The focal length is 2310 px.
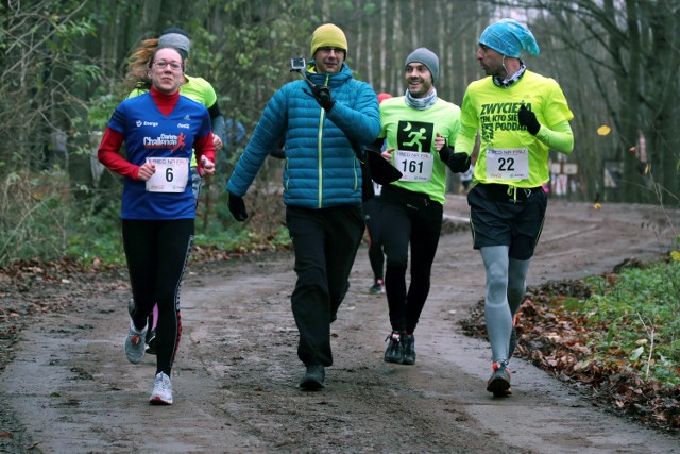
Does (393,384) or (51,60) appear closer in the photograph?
(393,384)

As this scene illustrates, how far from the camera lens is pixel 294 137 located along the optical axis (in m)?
14.2

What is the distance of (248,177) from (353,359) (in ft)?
7.53

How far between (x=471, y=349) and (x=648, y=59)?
55736 millimetres

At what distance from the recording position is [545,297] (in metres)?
24.6

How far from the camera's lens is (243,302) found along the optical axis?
22775 mm

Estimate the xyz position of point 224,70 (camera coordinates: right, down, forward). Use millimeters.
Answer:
(-1885, -2554, 37803)

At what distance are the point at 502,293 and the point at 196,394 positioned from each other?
2187 mm

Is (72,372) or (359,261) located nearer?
(72,372)

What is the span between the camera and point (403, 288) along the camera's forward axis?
16.6 metres

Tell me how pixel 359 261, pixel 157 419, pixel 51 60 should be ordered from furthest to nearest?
pixel 359 261, pixel 51 60, pixel 157 419

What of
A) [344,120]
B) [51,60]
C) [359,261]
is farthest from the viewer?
[359,261]

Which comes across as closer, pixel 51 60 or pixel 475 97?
pixel 475 97

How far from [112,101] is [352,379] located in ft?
54.0

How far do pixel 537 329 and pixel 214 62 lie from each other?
18434 millimetres

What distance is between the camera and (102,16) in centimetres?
3608

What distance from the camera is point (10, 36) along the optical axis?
87.1ft

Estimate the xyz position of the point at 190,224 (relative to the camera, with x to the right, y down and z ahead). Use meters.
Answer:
(-0.85, -0.01, 13.15)

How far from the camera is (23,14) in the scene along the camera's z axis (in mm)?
26539

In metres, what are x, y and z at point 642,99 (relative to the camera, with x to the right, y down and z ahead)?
(9.46, -3.99, 72.38)

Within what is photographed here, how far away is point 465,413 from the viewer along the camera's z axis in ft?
41.6

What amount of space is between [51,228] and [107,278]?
1.35 m

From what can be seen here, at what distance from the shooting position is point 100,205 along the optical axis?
1423 inches
